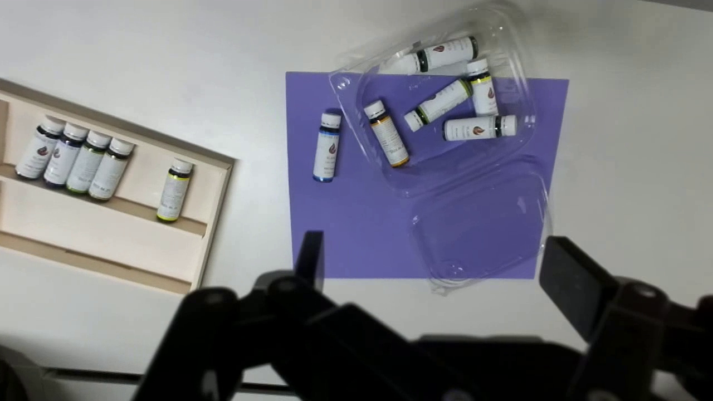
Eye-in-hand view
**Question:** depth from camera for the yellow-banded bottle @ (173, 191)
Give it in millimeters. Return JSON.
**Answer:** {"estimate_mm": 471}

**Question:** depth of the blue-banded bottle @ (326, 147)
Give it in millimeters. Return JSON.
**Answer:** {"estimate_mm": 464}

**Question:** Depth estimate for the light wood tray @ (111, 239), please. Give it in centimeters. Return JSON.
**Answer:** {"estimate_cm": 50.9}

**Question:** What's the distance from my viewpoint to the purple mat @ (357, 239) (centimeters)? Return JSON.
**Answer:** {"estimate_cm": 52.6}

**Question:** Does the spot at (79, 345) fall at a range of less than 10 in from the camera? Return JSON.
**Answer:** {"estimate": false}

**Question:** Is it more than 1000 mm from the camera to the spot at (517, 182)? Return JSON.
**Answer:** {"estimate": false}

